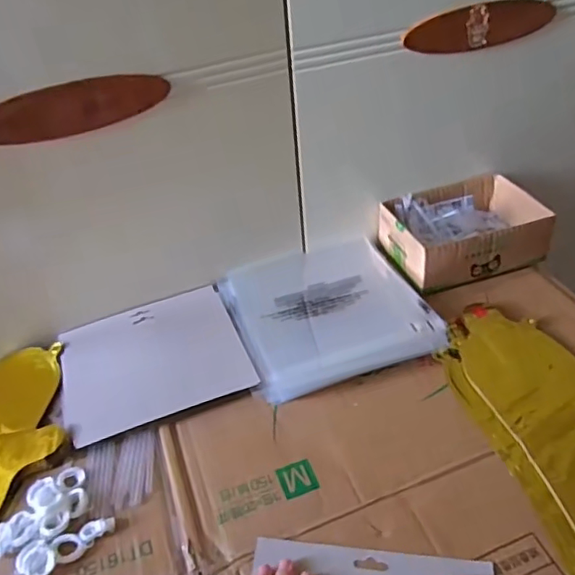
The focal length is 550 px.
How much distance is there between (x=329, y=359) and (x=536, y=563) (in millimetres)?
268

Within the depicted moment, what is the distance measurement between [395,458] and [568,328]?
0.27 m

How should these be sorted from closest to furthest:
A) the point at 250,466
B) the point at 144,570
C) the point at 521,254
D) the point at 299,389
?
the point at 144,570
the point at 250,466
the point at 299,389
the point at 521,254

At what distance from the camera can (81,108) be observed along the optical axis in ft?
1.85

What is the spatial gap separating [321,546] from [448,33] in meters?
0.55

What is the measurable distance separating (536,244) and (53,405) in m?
0.61

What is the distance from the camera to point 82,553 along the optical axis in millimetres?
480

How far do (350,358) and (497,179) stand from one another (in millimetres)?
362

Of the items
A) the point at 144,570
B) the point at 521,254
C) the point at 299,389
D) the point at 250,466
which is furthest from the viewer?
the point at 521,254

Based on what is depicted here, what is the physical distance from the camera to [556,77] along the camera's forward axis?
74.8 centimetres

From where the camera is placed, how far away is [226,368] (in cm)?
62.4

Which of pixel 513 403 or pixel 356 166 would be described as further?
pixel 356 166

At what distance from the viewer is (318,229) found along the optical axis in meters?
0.76

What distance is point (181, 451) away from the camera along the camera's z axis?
0.55 m

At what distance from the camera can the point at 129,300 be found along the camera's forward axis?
710mm

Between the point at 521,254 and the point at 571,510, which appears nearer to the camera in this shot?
the point at 571,510

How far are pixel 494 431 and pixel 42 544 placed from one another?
428 mm

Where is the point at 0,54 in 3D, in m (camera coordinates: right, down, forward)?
(-0.326, -0.264, 0.628)

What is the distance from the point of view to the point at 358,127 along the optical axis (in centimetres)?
72.0

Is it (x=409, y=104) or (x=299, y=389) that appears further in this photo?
(x=409, y=104)

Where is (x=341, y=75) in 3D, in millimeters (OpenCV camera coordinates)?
(66, -258, 674)

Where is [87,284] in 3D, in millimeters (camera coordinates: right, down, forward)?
(-248, -3, 688)

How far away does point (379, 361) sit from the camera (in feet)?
2.00
